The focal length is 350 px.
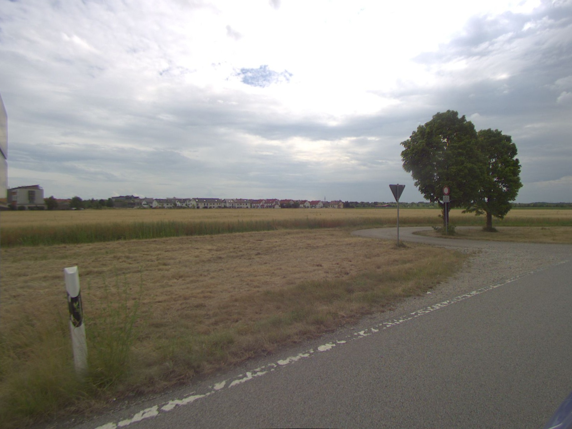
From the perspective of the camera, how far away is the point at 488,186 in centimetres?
2647

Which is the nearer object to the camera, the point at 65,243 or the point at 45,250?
the point at 45,250

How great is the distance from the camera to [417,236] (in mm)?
20874

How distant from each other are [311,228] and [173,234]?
1050 centimetres

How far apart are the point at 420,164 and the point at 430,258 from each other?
58.1ft

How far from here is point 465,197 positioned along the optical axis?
2441cm

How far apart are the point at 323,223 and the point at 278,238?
13.5 metres

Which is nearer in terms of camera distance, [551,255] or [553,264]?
[553,264]

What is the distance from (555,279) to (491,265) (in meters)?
2.49

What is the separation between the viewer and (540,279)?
7621mm

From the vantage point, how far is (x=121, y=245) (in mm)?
15919

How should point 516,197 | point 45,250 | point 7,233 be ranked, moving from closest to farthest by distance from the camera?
point 45,250 < point 7,233 < point 516,197

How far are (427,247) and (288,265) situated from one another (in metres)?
7.21

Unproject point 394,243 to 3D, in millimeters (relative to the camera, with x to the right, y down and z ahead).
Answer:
(4772, 1210, 15374)

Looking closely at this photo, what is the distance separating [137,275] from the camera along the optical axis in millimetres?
8902

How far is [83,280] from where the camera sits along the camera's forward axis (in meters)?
8.56

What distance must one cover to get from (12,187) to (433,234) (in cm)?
2271

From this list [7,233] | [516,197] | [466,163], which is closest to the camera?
[7,233]

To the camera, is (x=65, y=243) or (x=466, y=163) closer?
(x=65, y=243)

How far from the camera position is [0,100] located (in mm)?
4100

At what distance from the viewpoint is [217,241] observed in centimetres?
1717

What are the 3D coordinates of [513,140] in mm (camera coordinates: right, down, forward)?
(19022, -5944, 28840)

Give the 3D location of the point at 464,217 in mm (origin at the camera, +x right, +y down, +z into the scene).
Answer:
(20035, 317, 39011)
